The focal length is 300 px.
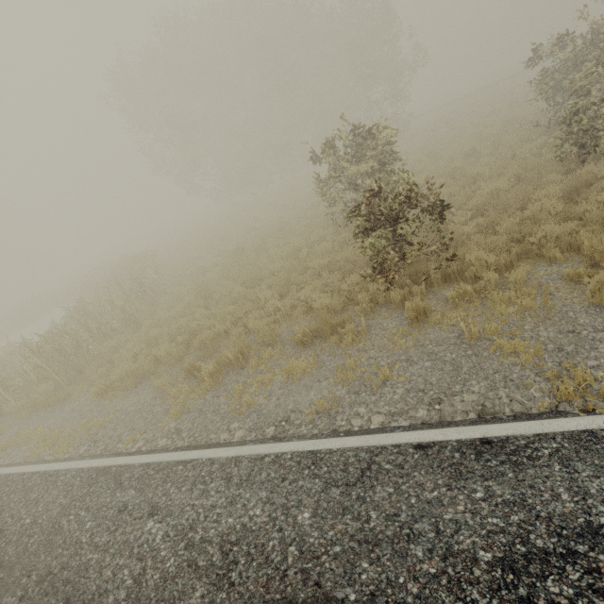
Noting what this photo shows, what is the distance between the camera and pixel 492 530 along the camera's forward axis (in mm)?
2635

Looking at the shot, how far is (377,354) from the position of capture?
5.43 meters

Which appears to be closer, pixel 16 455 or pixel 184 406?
pixel 184 406

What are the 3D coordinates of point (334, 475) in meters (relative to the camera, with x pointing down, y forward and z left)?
(2.10, 3.65, -0.39)

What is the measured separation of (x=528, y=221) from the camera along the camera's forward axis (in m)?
6.91

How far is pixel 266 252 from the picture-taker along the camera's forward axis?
13859 mm

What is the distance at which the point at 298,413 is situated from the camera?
4973 mm

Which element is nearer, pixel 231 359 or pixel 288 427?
pixel 288 427

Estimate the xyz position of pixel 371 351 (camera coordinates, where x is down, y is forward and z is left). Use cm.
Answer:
(91, 556, -128)

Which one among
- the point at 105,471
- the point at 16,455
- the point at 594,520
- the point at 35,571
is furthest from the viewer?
the point at 16,455

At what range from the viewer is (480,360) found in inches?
175

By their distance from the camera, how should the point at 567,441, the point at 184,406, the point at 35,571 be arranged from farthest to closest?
the point at 184,406
the point at 35,571
the point at 567,441

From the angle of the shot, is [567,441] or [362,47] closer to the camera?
[567,441]

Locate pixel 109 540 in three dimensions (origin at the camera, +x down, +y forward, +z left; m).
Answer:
(3.22, 4.08, 2.60)

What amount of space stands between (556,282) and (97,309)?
16.3 metres

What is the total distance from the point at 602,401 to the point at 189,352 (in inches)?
333

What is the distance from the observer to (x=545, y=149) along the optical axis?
10.8 metres

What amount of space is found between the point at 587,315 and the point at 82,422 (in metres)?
10.2

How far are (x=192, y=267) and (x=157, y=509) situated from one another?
1345cm

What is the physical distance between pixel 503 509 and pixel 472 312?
332 cm

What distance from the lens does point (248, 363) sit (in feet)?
22.5

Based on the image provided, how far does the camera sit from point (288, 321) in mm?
7988
